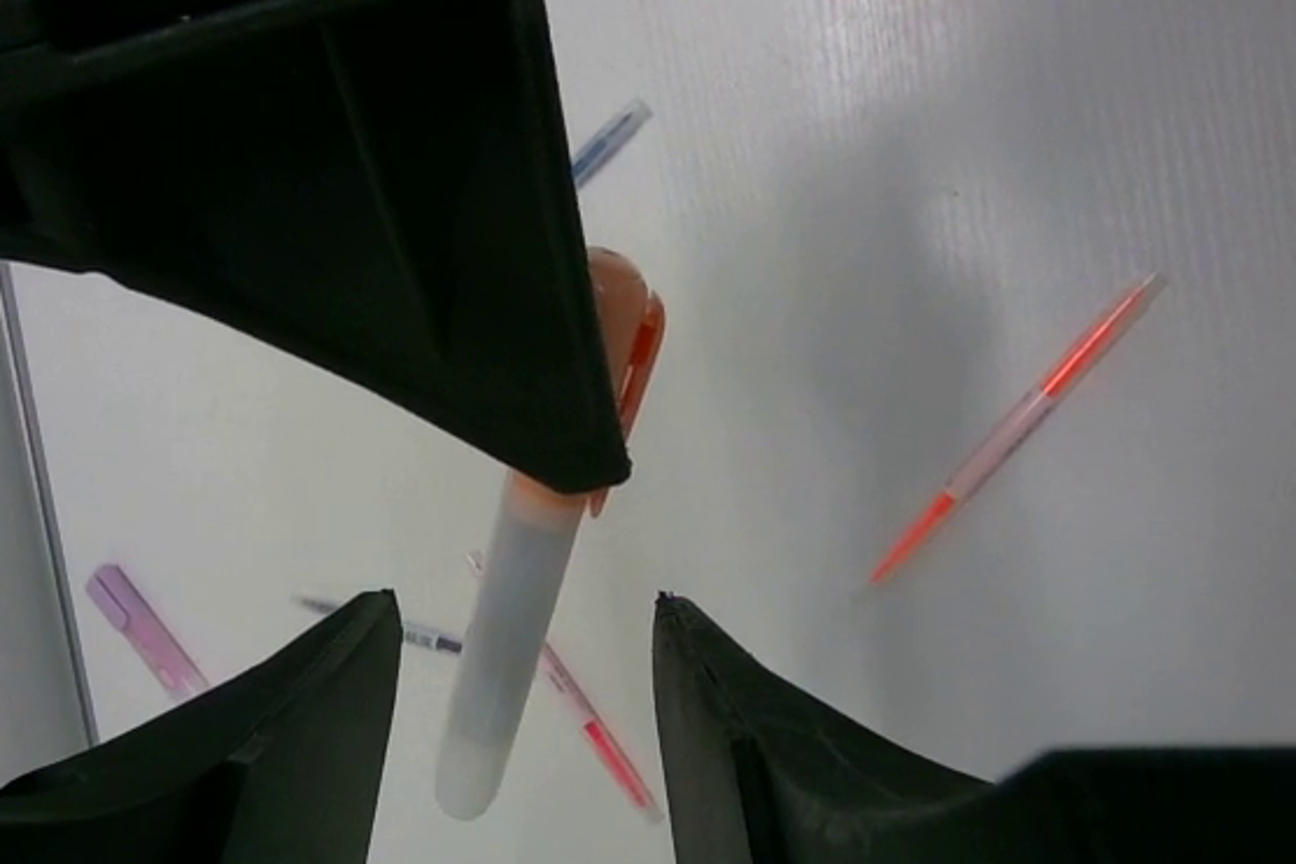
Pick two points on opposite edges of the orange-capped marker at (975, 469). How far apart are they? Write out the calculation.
Actual size ≈ 14.5 cm
Endpoints: (870, 581), (1158, 275)
Size in pixels = √((1158 − 870)² + (581 − 275)²) = 420 px
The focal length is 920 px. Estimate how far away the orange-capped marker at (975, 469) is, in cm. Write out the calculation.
Depth = focal length × actual size ÷ size in pixels = 920 × 14.5 ÷ 420 = 31.8 cm
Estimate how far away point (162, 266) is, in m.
0.12
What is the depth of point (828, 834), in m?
0.06
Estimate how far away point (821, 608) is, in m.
0.37
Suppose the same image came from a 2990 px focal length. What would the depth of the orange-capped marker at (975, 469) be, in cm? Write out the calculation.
Depth = focal length × actual size ÷ size in pixels = 2990 × 14.5 ÷ 420 = 103.2 cm
